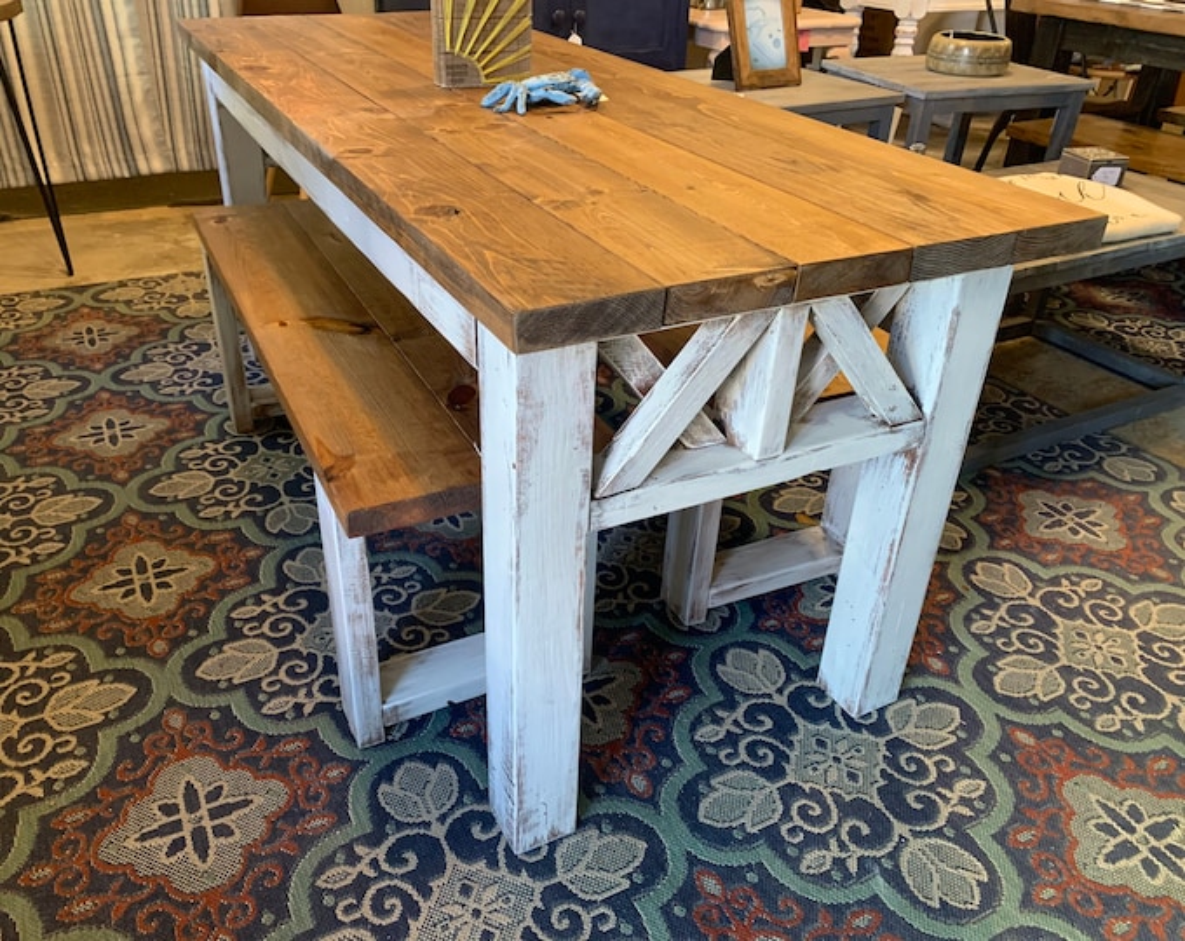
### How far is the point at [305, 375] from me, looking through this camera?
It's about 268.5cm away.

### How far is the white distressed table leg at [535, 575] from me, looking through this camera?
It's about 222.9cm away.

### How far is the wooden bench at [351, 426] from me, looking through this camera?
It's about 253.2cm away.

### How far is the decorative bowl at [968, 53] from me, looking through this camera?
It's about 469.1cm away.

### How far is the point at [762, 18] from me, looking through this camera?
It's about 449.2cm away.

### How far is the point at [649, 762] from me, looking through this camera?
It's about 268.0cm away.

